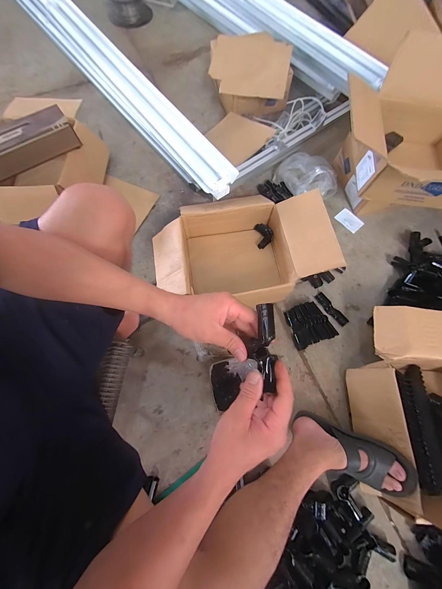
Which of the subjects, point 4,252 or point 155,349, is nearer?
point 4,252

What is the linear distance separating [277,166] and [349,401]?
2.925 ft

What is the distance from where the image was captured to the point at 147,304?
32.1cm

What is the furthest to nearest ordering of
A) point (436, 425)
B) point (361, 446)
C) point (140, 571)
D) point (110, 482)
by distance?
point (436, 425), point (361, 446), point (110, 482), point (140, 571)

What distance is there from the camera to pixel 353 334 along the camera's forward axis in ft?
2.52

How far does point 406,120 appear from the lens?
81.1 cm

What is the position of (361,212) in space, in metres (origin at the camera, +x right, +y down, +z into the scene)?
(0.550, -0.320, 0.914)

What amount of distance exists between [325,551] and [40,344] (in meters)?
0.76

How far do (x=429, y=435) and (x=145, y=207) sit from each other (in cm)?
115.9

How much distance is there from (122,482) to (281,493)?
0.30 meters

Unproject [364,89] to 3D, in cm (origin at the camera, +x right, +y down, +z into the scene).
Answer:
(43.2, -61.8, 70.5)

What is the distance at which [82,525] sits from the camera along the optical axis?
34.4 centimetres

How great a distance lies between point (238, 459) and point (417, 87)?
1157 mm

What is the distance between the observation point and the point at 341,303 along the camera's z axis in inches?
31.46

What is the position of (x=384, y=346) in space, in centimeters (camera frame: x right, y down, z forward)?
(45.9, 14.5, 65.6)

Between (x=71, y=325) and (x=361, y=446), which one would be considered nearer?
(x=71, y=325)

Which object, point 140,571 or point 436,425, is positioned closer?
point 140,571

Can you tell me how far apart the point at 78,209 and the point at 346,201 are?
979 millimetres

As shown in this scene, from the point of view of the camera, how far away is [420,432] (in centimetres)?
65.7

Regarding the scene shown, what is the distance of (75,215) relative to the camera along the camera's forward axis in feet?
1.14

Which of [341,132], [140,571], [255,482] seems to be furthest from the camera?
[341,132]

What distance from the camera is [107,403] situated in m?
0.51

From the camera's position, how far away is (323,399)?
705mm
